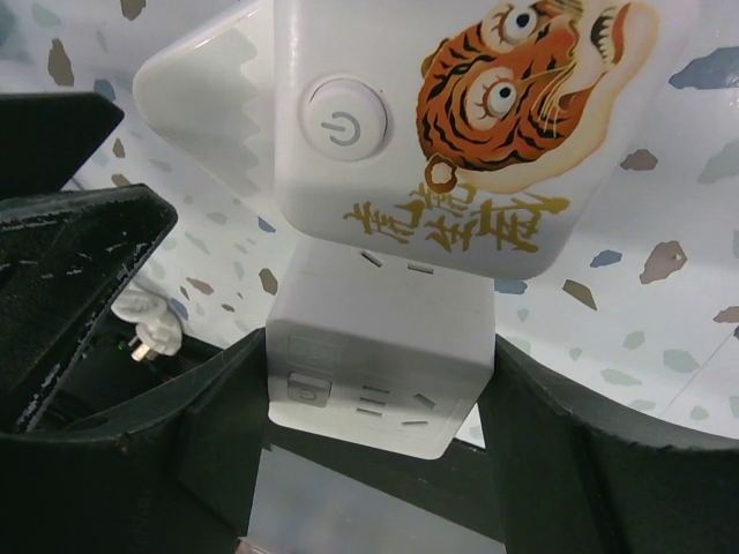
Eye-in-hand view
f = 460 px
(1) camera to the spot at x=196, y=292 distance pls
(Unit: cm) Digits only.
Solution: 30.5
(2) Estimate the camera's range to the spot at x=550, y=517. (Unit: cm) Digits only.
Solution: 8.1
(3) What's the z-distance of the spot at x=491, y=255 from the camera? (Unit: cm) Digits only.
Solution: 9.7
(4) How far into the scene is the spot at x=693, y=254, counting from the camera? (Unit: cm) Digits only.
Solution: 15.9
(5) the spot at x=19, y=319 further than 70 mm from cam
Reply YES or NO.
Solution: YES
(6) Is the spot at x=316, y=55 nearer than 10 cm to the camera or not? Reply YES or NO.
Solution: YES
